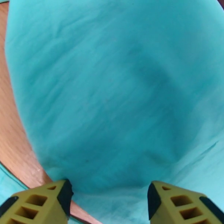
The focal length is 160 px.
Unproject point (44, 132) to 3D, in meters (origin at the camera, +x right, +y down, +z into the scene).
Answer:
(-0.043, 0.013, 0.091)

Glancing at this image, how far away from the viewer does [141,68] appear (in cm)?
9.7

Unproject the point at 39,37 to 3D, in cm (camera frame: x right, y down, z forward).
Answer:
(-5.1, -5.2, 8.9)

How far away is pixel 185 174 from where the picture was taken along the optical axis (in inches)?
4.07

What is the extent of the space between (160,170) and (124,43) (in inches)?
3.56

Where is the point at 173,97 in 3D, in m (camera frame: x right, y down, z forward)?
(0.042, -0.010, 0.099)

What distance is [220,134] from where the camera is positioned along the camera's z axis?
10.6 centimetres

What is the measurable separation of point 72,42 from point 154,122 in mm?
76

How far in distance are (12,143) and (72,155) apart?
4.5 cm

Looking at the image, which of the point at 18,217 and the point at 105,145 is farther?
the point at 105,145

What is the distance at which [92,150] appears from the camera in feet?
0.307

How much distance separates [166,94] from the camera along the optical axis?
0.099m

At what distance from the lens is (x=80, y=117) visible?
0.307 feet

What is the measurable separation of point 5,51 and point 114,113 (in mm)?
92

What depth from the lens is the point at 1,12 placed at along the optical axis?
0.084m

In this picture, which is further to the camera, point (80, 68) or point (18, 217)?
point (80, 68)

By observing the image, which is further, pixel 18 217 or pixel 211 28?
pixel 211 28

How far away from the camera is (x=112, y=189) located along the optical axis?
3.75 inches

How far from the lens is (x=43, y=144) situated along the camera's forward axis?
0.297 ft

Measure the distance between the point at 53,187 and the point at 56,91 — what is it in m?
0.058

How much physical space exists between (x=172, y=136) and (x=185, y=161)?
0.024 meters
